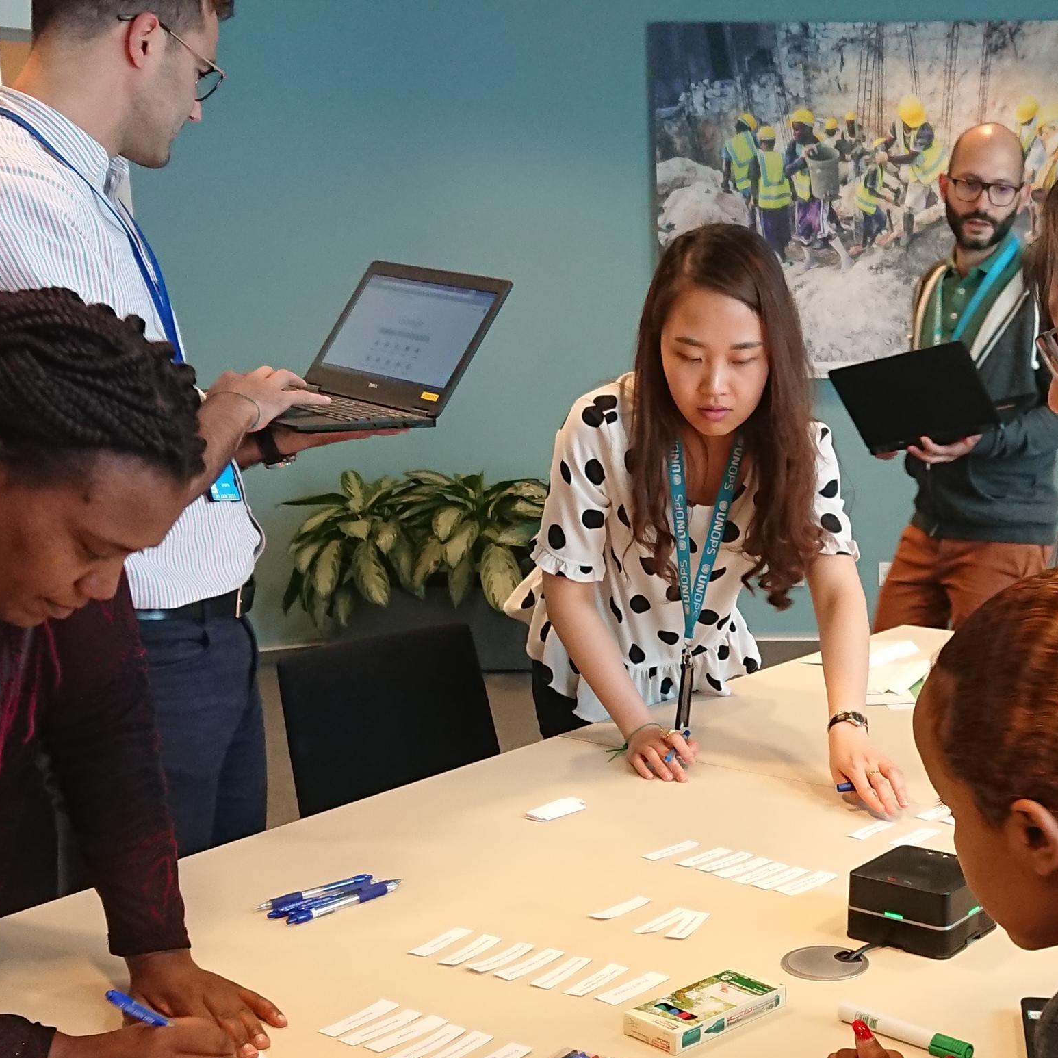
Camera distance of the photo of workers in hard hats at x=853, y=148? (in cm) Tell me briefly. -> Roughly 485 centimeters.
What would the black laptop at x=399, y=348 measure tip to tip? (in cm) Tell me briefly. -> My estimate is 29 centimeters.
